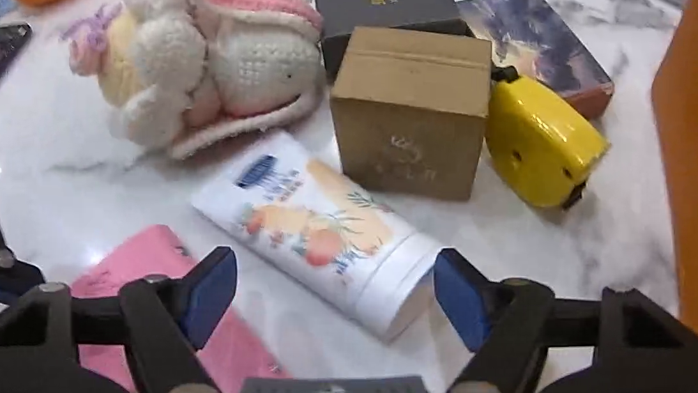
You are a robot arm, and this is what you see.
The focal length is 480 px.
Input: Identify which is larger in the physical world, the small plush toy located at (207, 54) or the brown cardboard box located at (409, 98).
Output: the small plush toy
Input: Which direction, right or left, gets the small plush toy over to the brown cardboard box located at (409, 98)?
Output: right
